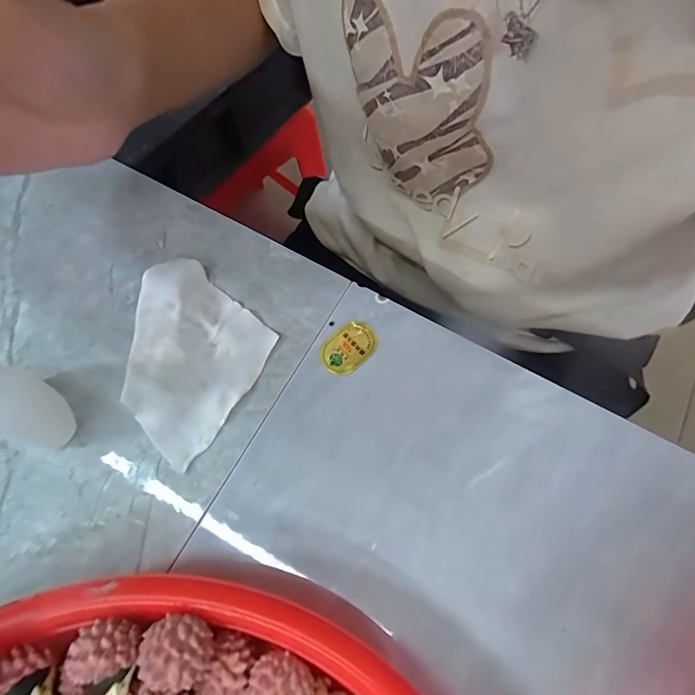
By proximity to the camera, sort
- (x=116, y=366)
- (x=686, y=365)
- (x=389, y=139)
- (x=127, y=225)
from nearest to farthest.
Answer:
1. (x=116, y=366)
2. (x=127, y=225)
3. (x=389, y=139)
4. (x=686, y=365)

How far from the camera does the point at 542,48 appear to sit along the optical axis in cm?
17.4

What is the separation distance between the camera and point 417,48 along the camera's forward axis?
200 millimetres

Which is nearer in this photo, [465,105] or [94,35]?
[94,35]

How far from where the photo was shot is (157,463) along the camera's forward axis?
17.4cm

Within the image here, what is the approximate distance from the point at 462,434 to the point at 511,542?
1.73 inches

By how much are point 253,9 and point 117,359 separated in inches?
9.40

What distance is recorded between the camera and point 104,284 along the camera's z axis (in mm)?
200

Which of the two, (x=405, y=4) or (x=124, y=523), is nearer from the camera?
(x=124, y=523)

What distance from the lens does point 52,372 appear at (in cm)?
18.5

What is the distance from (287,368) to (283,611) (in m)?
0.091

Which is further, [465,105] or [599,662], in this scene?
[465,105]

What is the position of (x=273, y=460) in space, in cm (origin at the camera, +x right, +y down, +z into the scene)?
(-3.0, 4.6, 17.7)

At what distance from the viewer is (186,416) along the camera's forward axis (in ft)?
0.581

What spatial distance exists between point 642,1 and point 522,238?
0.381 feet

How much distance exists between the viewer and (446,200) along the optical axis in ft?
0.922

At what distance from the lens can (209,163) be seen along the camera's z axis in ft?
1.820

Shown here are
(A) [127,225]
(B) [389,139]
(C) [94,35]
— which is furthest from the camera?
(B) [389,139]

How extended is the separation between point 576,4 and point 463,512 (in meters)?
0.195

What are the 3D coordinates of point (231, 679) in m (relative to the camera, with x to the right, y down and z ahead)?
(-0.035, 0.099, 0.130)

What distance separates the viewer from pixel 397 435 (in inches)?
7.15

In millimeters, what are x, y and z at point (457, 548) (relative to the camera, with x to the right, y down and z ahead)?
(42, 77, 165)

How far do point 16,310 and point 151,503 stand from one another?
0.109 m
